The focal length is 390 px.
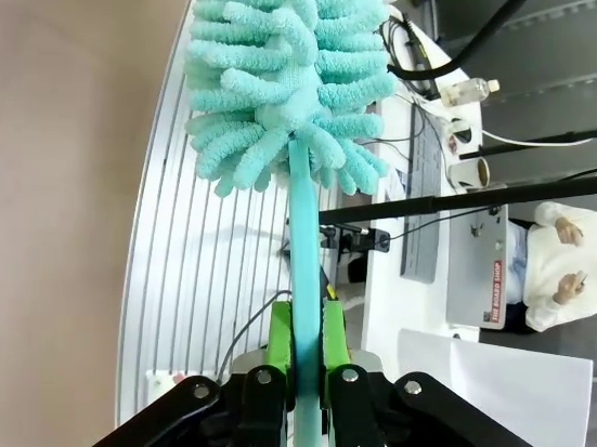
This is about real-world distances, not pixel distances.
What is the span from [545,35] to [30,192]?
299.1 cm

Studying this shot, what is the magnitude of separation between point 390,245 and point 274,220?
10.40 inches

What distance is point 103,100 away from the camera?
1.427 feet

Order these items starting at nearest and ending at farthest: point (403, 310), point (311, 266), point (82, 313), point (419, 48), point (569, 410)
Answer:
point (311, 266), point (82, 313), point (569, 410), point (403, 310), point (419, 48)

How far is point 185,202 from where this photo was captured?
0.657 metres

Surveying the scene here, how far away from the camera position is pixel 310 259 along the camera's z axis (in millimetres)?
129

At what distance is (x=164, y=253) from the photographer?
62.3 centimetres

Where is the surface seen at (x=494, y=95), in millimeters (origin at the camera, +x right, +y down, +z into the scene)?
(1401, -899, 2459)

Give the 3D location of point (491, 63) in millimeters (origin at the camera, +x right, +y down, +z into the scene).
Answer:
(1423, -1163, 2481)

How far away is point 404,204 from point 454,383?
334mm

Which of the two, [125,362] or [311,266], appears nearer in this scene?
[311,266]

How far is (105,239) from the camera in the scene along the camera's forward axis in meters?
0.432

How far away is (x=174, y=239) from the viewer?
0.639 meters

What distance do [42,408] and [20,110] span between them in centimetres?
35.2

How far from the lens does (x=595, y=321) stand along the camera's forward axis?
1745 millimetres

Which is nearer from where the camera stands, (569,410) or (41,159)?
(41,159)

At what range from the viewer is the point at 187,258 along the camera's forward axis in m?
0.653

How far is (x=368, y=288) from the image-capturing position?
808 mm

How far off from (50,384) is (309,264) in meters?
0.416

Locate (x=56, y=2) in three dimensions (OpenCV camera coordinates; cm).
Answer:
(-31.3, -28.8, 38.5)

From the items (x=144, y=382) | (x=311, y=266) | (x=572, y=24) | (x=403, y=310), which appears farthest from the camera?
(x=572, y=24)

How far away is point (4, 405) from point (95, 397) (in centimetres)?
11.8
